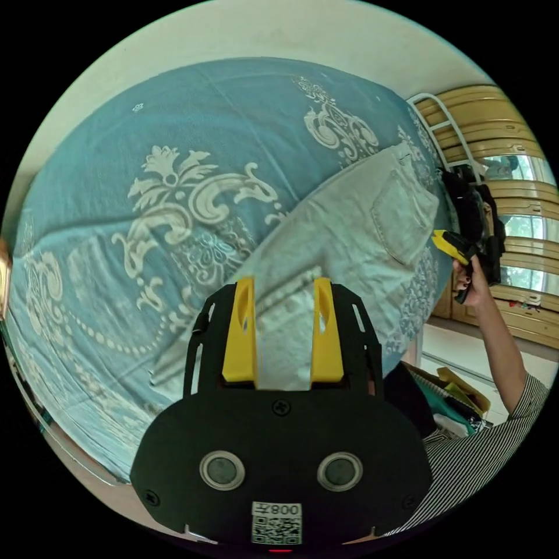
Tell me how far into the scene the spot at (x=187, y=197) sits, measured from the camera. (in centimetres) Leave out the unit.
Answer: 18.3
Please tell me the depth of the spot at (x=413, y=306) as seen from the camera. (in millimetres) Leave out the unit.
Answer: 400
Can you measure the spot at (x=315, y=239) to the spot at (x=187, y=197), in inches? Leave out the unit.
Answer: 7.8
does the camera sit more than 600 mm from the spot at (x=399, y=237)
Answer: nope
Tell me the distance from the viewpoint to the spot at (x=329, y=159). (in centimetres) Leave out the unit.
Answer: 25.4
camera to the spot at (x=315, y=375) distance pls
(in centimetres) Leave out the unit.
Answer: 6.3
